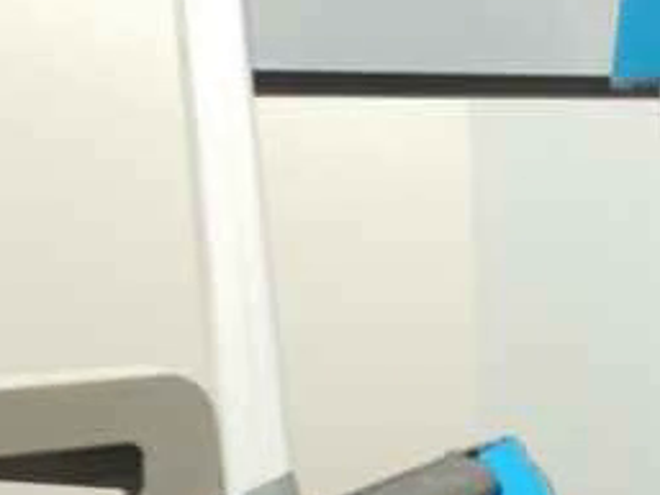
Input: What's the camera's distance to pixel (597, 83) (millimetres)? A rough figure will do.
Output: approx. 422 millimetres
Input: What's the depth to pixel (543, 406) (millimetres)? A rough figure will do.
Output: approx. 667 millimetres
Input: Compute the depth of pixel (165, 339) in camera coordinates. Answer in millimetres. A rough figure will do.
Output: approx. 914 millimetres
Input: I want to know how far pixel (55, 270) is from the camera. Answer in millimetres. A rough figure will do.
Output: approx. 899 millimetres
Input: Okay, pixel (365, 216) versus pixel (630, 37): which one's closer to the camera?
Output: pixel (630, 37)
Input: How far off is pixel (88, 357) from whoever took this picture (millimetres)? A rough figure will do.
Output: approx. 899 millimetres
